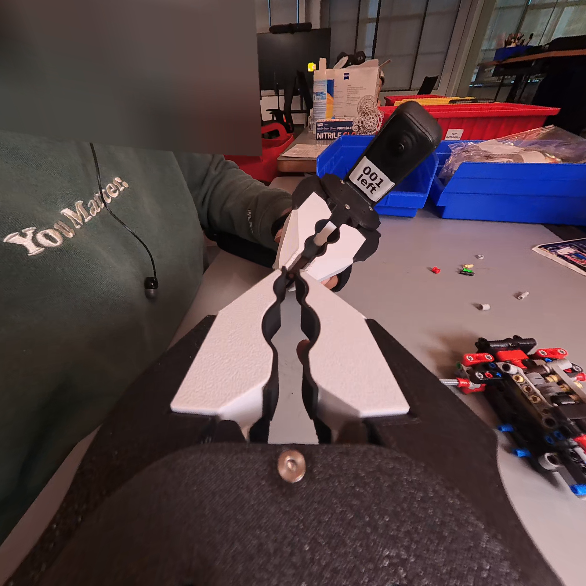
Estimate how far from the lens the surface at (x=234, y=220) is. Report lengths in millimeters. 393 mm
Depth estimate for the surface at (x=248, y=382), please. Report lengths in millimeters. 70 mm
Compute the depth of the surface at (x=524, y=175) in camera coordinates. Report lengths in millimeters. 395 mm
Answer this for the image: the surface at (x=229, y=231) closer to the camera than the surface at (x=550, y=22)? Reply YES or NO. YES
